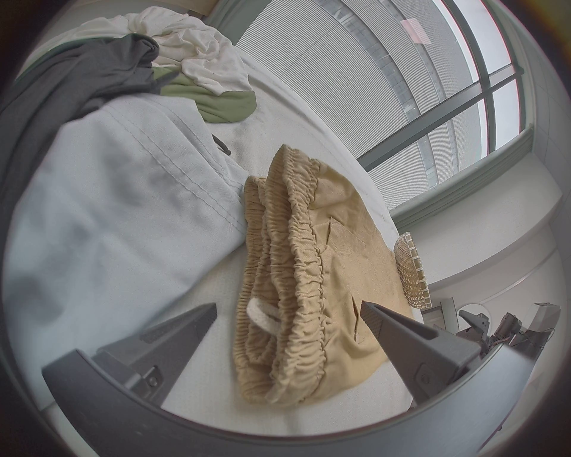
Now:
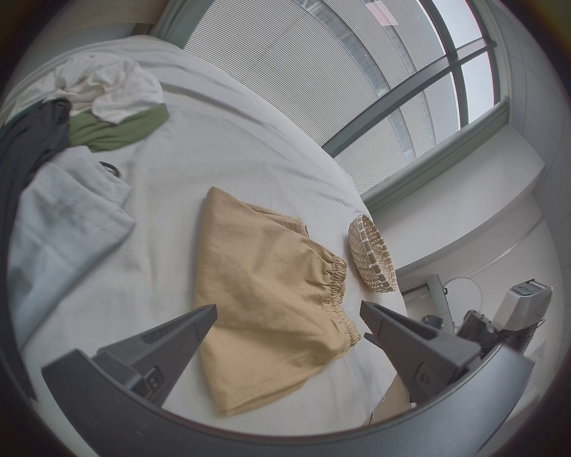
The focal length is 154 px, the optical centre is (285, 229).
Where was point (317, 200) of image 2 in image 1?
[371, 214]
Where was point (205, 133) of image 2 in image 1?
[290, 132]
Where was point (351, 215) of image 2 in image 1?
[390, 232]
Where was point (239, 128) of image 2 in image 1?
[310, 133]
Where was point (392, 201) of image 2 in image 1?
[416, 221]
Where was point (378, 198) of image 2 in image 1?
[400, 218]
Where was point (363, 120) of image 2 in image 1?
[399, 139]
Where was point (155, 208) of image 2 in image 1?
hidden
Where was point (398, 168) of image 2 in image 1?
[425, 189]
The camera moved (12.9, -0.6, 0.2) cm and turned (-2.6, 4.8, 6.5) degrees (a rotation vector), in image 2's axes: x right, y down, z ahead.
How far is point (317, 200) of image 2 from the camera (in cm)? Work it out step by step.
Match in image 1: (371, 214)
Lens distortion: too large to triangulate
Depth by eye: about 47.5 cm
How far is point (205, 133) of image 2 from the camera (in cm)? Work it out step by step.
Match in image 1: (290, 132)
Lens distortion: too large to triangulate
Depth by eye: about 26.3 cm
